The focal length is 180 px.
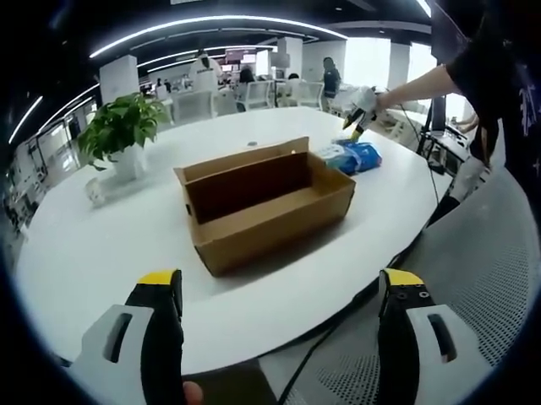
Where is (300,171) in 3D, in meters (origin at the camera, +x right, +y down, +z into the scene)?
(0.053, -0.059, 0.430)

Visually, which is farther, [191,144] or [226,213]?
[191,144]

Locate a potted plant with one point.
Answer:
(122, 126)

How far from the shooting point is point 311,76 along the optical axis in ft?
18.075

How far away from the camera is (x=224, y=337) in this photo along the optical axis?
0.181m

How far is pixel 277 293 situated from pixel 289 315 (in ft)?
0.136

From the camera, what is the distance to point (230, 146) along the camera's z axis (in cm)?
65.3

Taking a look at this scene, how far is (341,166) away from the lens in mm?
462

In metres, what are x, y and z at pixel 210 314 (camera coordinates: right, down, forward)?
(-0.101, 0.175, 0.208)

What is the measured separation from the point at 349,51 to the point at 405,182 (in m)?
6.037

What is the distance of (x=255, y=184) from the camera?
384mm

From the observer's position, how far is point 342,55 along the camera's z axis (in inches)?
166.05

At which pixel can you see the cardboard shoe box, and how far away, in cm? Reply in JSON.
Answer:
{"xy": [266, 207], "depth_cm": 38.9}

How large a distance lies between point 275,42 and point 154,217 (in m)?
7.529

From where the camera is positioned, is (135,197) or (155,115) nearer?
(135,197)

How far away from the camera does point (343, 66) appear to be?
440.0 cm

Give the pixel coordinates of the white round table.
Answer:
[101,253]

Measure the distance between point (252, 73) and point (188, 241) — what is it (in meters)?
2.956

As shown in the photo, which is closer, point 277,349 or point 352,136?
point 277,349

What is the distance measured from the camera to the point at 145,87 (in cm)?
392.9
